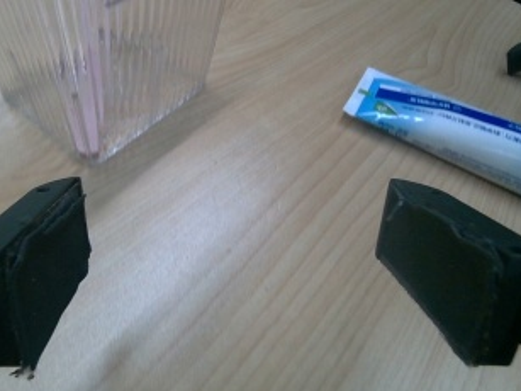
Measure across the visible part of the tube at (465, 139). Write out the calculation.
Actual size: about 3.6 cm
Edge pixels: (454, 165), (479, 111)
Size in the image = sqrt((479 - 454)^2 + (165 - 111)^2) = 60 px
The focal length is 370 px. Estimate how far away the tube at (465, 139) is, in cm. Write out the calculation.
Distance = focal length * actual size / size in the image = 370 * 3.6 / 60 = 22.2 cm
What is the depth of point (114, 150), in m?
0.203
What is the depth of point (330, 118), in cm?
24.3
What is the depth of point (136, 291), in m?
0.166
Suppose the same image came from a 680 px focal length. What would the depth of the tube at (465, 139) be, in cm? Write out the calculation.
Distance = focal length * actual size / size in the image = 680 * 3.6 / 60 = 40.8 cm
